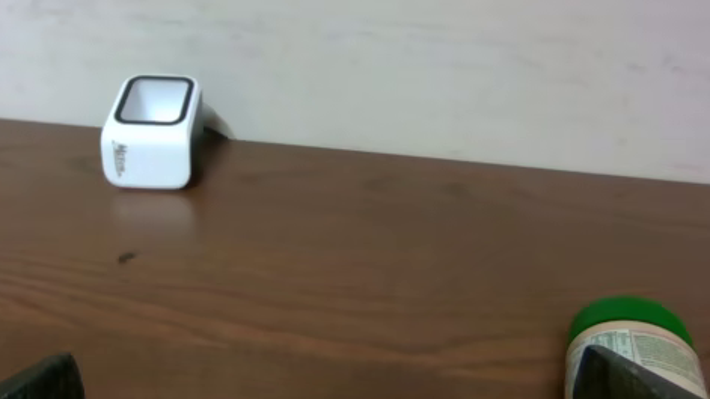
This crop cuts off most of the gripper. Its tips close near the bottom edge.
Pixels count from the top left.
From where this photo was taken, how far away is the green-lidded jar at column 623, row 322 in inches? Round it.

11

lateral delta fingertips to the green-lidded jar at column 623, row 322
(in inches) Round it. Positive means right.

7

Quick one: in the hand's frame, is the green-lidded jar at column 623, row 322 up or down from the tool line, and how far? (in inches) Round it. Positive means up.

-4

